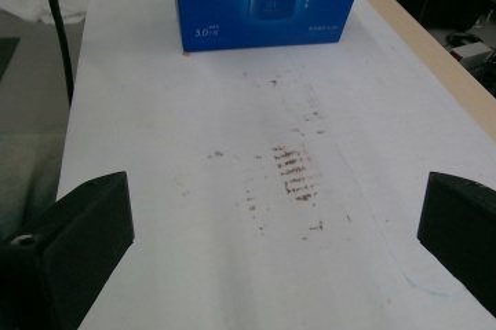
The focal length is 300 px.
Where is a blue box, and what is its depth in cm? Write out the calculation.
Position in the image: (222, 24)
Opposite edges: (179, 26), (343, 26)
Apparent size = 343 - 179 = 164 px
Physical size ≈ 24.3 cm
Depth = focal length * physical size / apparent size = 300 * 24.3 / 164 = 44.5 cm
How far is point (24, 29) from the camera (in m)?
1.513
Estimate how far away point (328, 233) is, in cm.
28.2
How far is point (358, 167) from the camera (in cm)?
33.1
